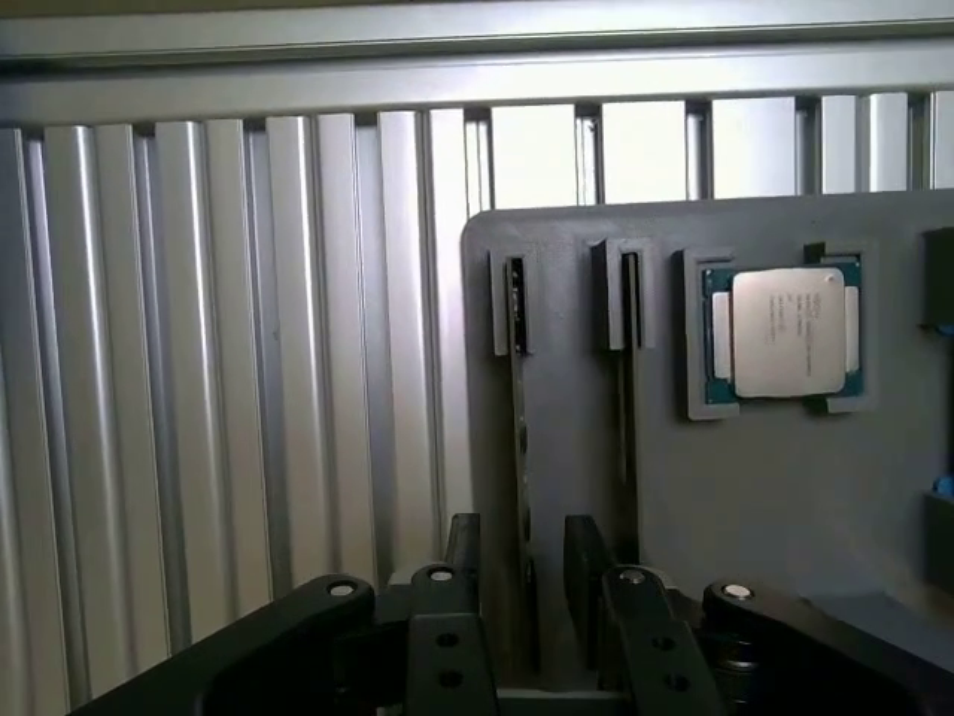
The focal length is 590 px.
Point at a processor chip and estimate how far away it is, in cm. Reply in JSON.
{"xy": [790, 343], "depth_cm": 19.2}
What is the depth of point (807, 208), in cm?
20.4
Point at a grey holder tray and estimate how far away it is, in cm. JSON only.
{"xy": [793, 495], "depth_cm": 20.9}
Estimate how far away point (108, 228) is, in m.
0.214
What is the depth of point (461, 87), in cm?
20.9
